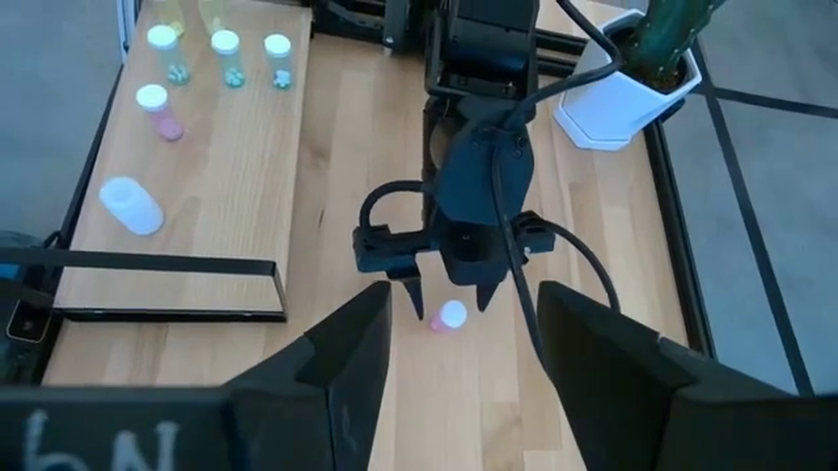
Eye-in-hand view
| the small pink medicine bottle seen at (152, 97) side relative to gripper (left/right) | Left. |
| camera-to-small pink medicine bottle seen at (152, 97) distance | 396 mm. |
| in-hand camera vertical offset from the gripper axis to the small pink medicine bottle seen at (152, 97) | Up by 36 mm. |
